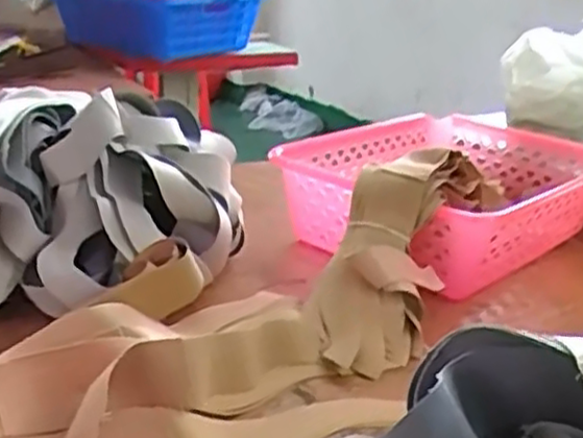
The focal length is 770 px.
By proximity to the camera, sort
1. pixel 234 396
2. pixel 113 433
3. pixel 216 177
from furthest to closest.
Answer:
pixel 216 177 > pixel 234 396 > pixel 113 433

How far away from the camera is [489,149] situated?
1.131 meters

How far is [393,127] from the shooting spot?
3.620 ft

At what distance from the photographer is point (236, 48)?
189.5 cm

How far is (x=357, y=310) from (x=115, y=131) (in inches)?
11.44

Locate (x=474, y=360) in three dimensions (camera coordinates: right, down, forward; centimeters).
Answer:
(12.6, 9.7, 52.2)

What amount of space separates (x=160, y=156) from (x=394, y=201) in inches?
9.49

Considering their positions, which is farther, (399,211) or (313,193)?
(313,193)

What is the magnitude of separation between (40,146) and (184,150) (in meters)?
0.150

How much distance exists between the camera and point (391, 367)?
0.707 meters

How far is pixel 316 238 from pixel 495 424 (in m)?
0.460

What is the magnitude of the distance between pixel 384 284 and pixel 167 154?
25.6cm

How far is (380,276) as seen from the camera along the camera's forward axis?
72.4 centimetres

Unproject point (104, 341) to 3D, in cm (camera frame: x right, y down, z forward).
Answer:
(-14.4, 9.5, 59.4)

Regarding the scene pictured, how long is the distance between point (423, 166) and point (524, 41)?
0.513 meters

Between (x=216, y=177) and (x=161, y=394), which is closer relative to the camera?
(x=161, y=394)

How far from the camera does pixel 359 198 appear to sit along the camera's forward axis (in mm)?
777

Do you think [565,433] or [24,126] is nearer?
[565,433]

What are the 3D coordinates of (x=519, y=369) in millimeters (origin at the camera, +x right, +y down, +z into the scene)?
(157, 104, 521)

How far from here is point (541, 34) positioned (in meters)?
1.174

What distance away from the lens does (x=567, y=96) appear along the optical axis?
1.100 meters

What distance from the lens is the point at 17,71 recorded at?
1701mm

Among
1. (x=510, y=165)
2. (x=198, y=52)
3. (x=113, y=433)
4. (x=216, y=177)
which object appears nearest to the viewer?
(x=113, y=433)
